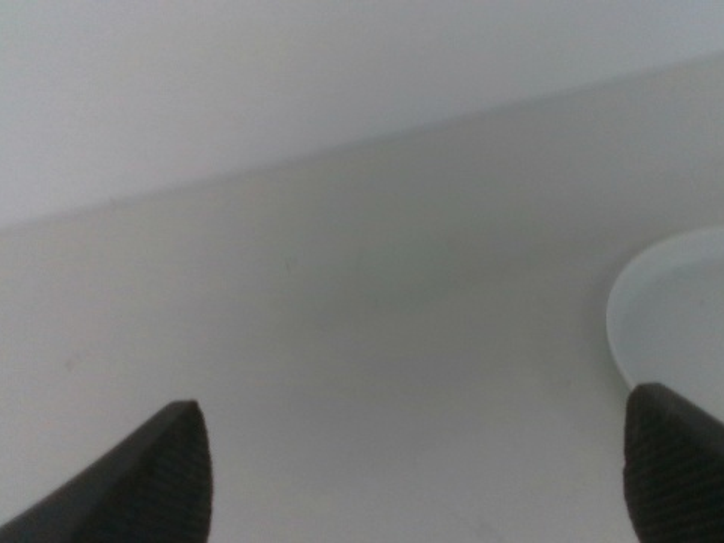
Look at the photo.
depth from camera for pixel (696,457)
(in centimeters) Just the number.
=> 9.2
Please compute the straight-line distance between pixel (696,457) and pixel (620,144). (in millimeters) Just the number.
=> 552
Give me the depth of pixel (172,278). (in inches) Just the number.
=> 20.4
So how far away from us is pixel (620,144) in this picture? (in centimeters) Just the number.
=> 59.4
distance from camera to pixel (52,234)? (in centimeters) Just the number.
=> 57.5
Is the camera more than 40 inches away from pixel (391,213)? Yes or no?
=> No.
